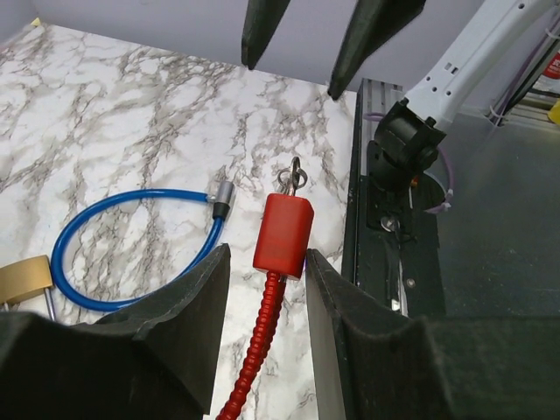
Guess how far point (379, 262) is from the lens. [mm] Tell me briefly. About 493 mm from the camera.
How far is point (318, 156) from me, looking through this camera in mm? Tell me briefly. 607 mm, roughly.
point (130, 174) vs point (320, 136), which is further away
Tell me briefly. Point (320, 136) is further.
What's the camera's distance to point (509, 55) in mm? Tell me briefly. Point (509, 55) sits about 672 mm away.
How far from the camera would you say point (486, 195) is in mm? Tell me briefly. Its depth is about 602 mm.
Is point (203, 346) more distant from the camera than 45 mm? Yes.
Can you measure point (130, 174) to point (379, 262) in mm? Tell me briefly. It comes to 398 mm.
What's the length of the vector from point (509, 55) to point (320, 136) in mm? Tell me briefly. Roughly 416 mm.
